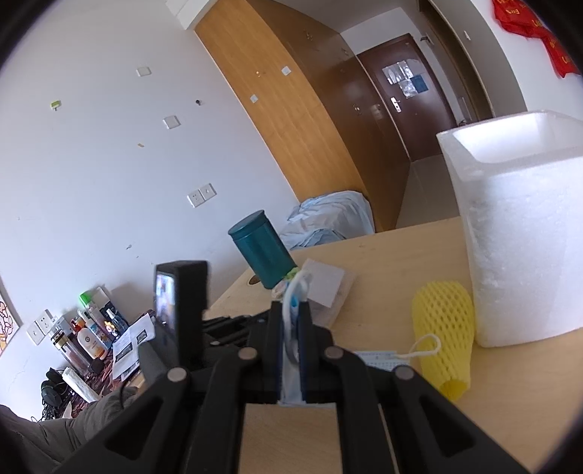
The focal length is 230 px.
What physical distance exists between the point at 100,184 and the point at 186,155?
54.7 centimetres

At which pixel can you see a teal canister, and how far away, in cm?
[264,256], 44.6 cm

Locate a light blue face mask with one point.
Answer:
(291, 369)

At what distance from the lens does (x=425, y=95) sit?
2.629 metres

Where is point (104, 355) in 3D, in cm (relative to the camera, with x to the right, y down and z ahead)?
(-72.2, 44.6, 57.6)

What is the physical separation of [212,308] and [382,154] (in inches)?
84.93

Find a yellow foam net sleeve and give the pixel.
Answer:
(445, 331)

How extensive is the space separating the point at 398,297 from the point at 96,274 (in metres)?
1.155

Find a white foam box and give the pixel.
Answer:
(526, 226)

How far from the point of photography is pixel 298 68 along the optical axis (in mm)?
1257

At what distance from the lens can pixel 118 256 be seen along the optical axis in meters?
0.872

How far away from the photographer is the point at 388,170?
2141mm

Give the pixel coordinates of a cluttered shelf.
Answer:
(89, 339)

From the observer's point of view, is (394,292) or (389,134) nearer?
(394,292)

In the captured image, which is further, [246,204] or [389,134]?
[389,134]

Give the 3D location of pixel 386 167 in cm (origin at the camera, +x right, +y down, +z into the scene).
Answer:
(94.1, -70.4, 209.3)

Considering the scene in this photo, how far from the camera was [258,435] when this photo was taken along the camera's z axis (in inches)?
6.84

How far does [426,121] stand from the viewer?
9.372 ft

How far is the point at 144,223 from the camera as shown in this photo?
99.9cm

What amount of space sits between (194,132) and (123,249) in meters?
0.845

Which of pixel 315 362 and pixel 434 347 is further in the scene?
pixel 434 347

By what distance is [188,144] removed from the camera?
1.244m
